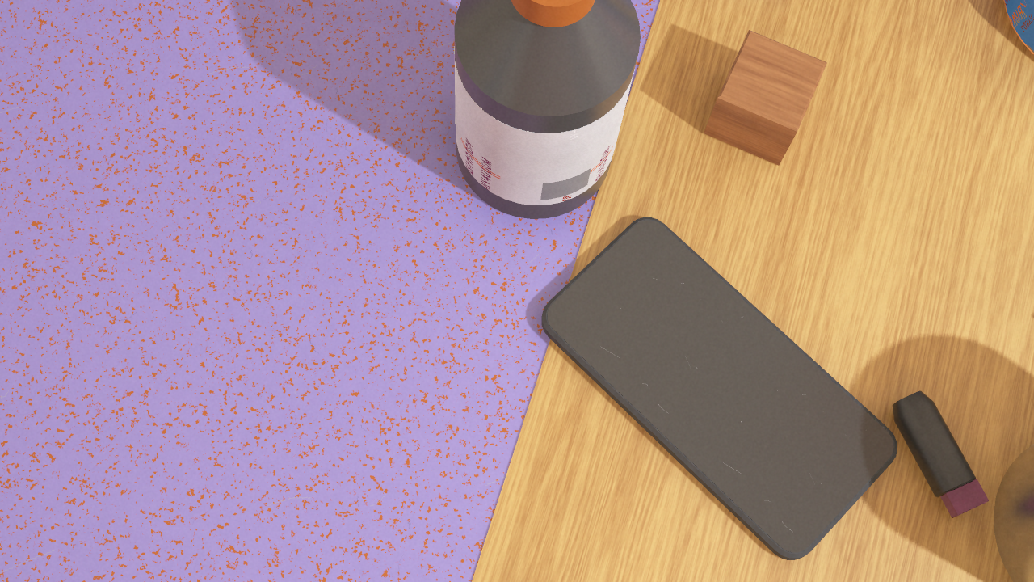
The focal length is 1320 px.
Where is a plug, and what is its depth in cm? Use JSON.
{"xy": [938, 453], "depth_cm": 51.5}
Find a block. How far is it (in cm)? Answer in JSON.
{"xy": [764, 97], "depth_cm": 54.1}
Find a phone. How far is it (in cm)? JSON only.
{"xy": [720, 387], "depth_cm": 52.8}
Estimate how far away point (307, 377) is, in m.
0.532
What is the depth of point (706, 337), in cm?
53.4
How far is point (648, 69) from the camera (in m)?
0.582
